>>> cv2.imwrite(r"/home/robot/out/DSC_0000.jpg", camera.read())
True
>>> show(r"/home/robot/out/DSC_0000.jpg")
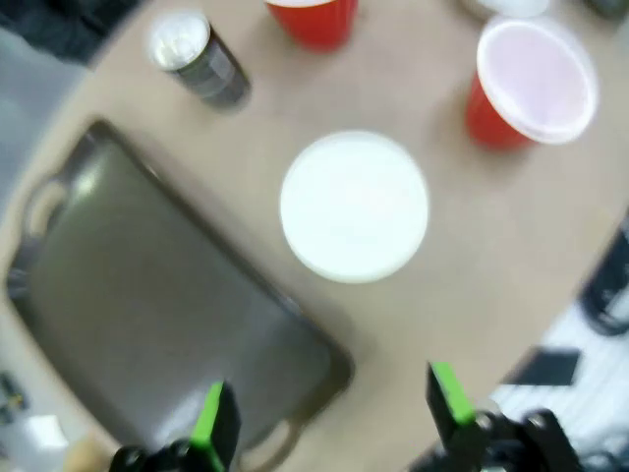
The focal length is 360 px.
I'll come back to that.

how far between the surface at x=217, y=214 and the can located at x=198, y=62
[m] 0.138 meters
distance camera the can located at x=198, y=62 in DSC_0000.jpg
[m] 0.233 meters
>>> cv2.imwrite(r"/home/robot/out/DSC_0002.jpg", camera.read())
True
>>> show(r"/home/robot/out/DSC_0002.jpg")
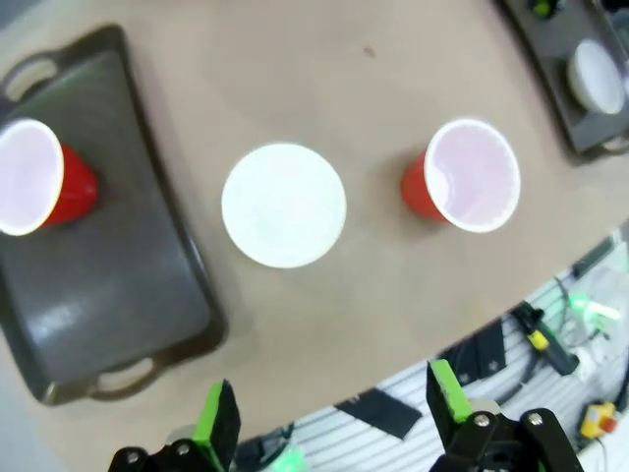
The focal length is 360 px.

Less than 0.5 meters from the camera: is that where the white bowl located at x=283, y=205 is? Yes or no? yes
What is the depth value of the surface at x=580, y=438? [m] 0.588 meters
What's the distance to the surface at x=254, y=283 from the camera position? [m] 0.365 meters
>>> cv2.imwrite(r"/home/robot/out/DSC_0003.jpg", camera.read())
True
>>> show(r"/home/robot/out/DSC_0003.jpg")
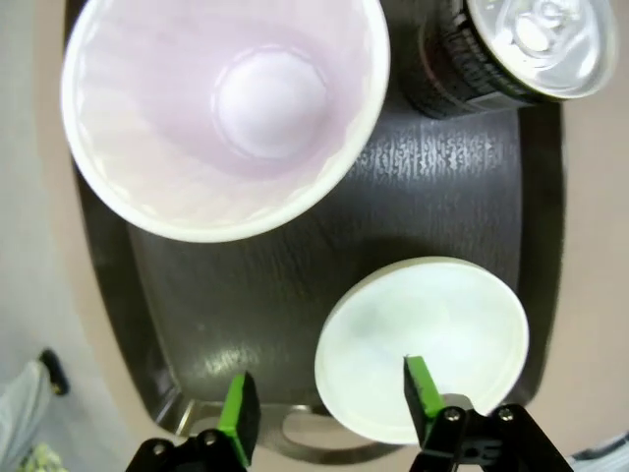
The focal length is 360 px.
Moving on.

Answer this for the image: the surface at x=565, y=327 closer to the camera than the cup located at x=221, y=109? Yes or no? no
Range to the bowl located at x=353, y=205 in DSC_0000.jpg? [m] 0.258 meters
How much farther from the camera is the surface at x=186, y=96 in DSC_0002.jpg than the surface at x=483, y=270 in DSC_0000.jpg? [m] 0.051 meters
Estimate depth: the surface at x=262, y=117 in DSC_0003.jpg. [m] 0.190 meters
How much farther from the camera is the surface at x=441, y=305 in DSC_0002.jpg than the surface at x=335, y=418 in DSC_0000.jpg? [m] 0.057 meters
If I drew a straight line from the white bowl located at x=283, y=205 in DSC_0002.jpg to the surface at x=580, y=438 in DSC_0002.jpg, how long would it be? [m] 0.903 meters
